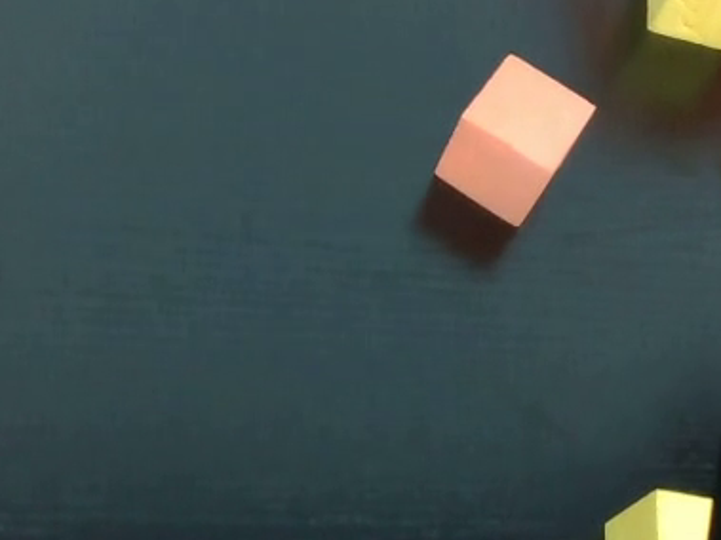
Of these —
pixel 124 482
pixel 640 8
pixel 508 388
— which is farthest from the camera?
pixel 640 8

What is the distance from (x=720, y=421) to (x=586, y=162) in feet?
0.360

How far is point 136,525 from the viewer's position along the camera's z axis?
33.7 centimetres

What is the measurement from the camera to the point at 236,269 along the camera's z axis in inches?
15.24

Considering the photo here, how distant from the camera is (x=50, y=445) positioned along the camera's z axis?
344 millimetres

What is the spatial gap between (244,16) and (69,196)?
108 millimetres

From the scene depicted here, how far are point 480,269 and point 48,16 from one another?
18.6cm

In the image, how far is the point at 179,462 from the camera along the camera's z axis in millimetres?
349

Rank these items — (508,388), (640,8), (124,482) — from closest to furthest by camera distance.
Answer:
(124,482)
(508,388)
(640,8)

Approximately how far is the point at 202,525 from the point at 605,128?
8.85 inches

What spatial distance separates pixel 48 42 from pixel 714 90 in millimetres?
268

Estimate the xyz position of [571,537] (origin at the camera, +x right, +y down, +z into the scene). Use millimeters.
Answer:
(66, 83, 363)

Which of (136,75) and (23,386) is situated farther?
(136,75)

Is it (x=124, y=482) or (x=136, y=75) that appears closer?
(x=124, y=482)

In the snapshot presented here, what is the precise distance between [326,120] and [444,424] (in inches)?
4.93

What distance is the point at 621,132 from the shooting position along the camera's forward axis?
0.455 meters

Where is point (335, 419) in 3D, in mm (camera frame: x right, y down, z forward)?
(-8, 47, 367)

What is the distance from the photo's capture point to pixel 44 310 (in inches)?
14.38

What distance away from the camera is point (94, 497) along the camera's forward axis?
0.339 meters

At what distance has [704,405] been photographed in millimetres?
398

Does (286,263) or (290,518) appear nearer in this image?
(290,518)

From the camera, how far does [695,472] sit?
0.385m

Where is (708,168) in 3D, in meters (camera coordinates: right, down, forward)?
(0.138, -0.040, 0.455)
